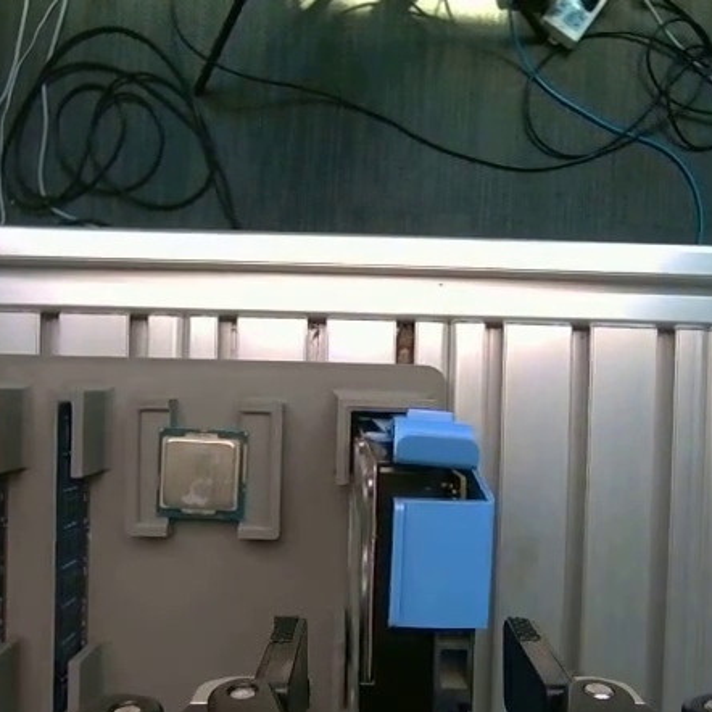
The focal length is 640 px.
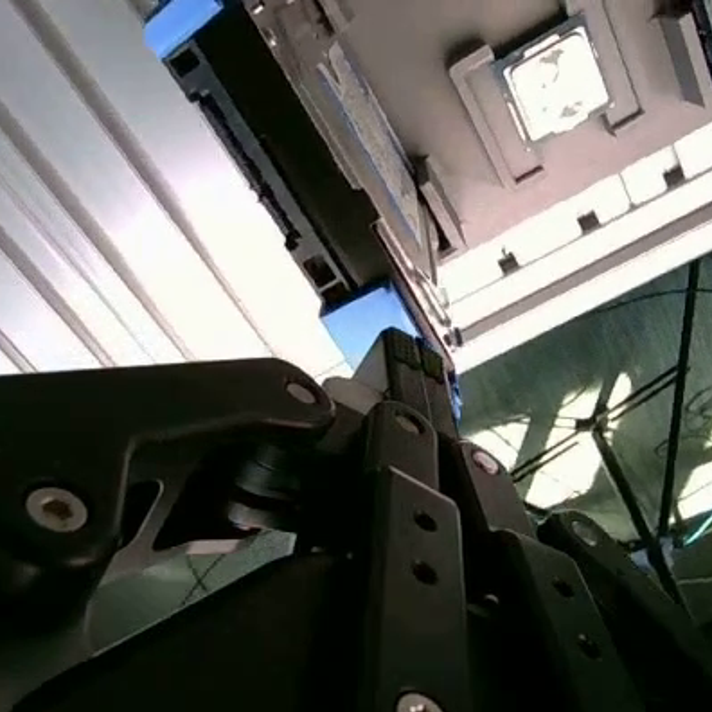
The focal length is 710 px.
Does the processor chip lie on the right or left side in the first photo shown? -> Left
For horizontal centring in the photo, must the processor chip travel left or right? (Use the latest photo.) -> Left
